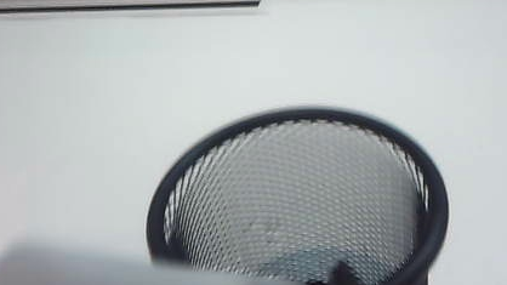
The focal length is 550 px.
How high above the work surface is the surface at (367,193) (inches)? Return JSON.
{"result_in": 2.9}
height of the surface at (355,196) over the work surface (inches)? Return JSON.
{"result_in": 2.7}
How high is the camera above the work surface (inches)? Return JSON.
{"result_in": 8.7}
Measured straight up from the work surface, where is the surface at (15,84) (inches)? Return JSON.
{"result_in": 0.0}
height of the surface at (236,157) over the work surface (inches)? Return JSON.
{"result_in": 3.5}
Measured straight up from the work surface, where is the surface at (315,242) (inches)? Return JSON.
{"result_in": 1.5}
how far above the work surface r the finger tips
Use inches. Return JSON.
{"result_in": 5.6}
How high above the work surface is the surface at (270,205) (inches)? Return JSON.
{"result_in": 2.4}
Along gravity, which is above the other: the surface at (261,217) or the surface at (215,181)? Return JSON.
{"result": "surface at (215,181)"}
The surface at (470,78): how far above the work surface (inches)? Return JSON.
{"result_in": 0.0}
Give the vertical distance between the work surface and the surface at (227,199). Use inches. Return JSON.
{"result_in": 2.9}
